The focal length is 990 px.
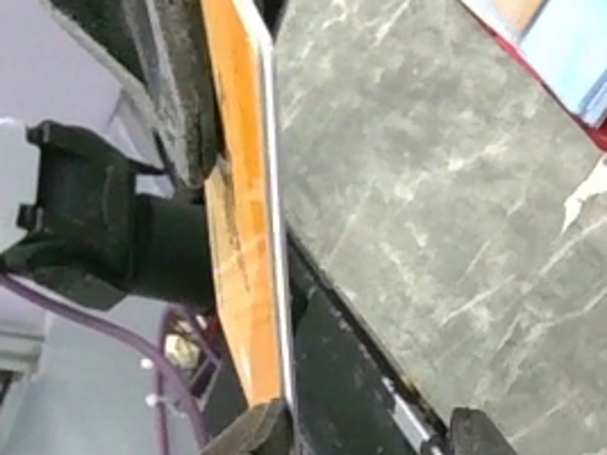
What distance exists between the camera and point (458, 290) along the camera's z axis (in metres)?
0.444

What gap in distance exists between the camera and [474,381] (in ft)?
1.385

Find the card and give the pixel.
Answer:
(242, 203)

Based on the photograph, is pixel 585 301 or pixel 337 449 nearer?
pixel 585 301

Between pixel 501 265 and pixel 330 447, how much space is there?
14.2cm

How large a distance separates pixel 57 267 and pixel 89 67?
34.3cm

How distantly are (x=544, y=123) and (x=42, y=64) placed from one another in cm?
52.3

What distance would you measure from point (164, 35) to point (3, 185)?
393mm

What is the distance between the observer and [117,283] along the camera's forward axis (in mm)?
567

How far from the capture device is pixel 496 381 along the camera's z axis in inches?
16.10

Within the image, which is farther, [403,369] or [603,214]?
[403,369]

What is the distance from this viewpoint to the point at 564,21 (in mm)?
410

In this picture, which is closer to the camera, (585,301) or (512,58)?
(585,301)

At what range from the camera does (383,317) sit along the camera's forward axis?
49.1 centimetres

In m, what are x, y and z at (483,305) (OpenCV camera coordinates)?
(0.079, 0.035, 0.427)

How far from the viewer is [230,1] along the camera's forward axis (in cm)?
13.8

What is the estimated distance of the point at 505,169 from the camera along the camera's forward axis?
43.6cm

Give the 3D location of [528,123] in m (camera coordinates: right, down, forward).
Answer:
(0.099, -0.045, 0.429)
